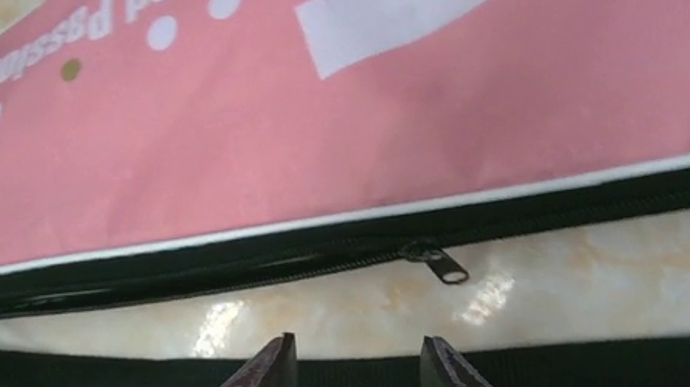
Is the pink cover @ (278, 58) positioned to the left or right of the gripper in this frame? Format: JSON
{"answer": "left"}
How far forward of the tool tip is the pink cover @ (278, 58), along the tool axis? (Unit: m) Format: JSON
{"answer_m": 0.082}
